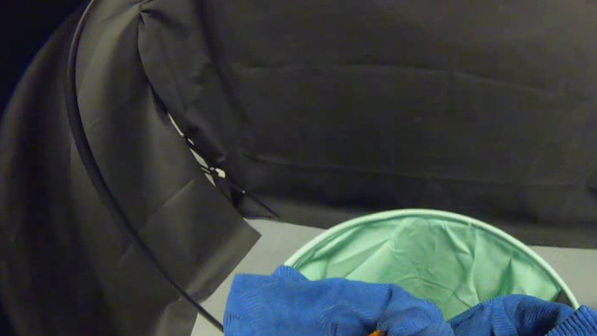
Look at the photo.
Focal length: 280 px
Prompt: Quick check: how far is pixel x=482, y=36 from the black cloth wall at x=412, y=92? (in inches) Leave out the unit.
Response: 9.1

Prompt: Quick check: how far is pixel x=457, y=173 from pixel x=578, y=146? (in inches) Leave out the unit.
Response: 15.1

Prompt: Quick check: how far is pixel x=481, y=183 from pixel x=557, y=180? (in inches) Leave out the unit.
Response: 10.2

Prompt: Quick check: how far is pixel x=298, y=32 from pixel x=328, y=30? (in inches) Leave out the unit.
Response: 2.8

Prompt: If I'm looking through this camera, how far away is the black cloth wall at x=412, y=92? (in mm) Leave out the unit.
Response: 587

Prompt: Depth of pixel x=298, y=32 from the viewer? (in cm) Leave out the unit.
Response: 58.5

